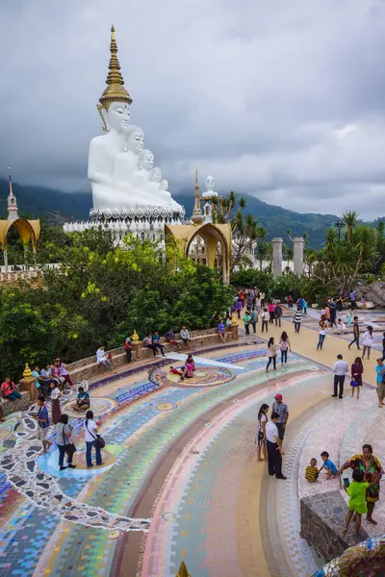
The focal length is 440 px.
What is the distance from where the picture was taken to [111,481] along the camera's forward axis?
24.2ft

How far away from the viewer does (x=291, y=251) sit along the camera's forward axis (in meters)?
62.7

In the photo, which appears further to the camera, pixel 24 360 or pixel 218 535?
pixel 24 360

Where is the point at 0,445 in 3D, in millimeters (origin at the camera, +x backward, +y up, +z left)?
(-8625, -3065, 3740)

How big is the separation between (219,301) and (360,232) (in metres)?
16.5

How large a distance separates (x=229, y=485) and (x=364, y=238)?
22711mm

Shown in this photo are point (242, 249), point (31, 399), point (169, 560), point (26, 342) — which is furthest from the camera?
point (242, 249)

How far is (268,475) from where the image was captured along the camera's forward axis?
741 centimetres

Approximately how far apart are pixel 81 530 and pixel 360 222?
116ft

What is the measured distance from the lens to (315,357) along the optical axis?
14547 millimetres

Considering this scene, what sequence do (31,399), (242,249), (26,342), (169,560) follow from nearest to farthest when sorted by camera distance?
(169,560) → (31,399) → (26,342) → (242,249)

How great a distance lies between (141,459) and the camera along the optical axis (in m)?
8.12

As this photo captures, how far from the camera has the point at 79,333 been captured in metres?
15.5

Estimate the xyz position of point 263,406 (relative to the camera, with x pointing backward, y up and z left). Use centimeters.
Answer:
(-756, -201, -121)

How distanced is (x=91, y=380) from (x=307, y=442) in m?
6.56

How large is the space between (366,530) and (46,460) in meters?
5.50

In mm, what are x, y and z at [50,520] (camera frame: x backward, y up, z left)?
(-6375, -3346, 2044)

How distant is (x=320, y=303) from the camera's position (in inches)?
1008

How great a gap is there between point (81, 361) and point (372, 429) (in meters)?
8.43

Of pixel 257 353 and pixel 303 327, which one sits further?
pixel 303 327

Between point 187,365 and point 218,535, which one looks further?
point 187,365

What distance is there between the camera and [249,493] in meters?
6.92

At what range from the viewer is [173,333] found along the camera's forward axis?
54.8 feet
